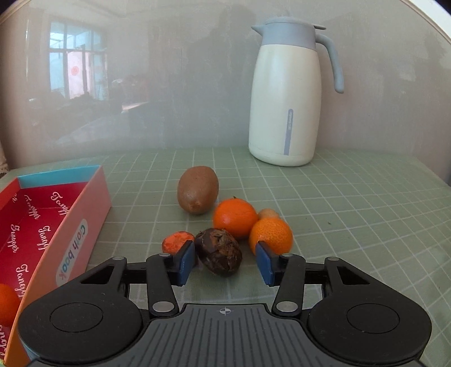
The dark wrinkled fruit near (218, 250) or the brown fruit near (198, 189): which is more compact in the real world?
The dark wrinkled fruit.
For the white jug near (285, 101), the stationary target, which direction must the brown fruit near (198, 189) be moved horizontally in the image?
Right.
The brown fruit near (198, 189) is fixed in place. Closer to the camera or farther from it: which way does the dark wrinkled fruit near (218, 250) have to go to reach it?
Farther.
